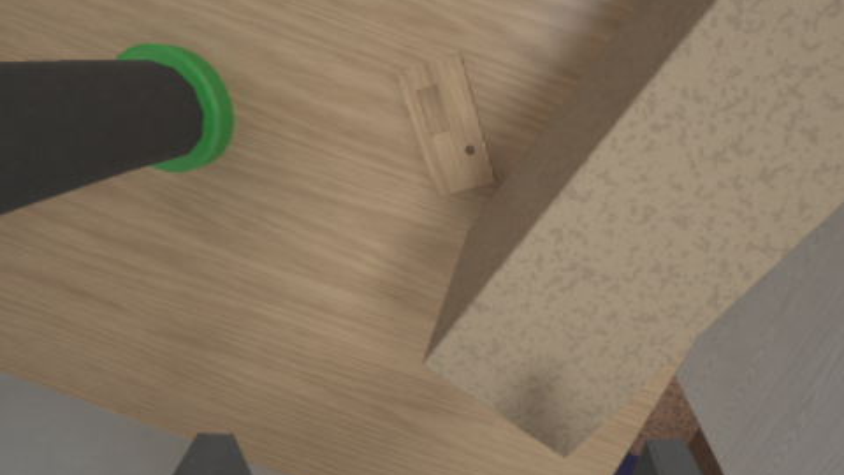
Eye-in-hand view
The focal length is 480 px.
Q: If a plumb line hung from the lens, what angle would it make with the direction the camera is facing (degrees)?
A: 23
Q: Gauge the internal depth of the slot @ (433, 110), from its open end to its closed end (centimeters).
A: 0.6
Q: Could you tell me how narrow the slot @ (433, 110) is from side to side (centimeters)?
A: 1.5
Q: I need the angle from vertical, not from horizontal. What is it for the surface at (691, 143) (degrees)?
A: 90
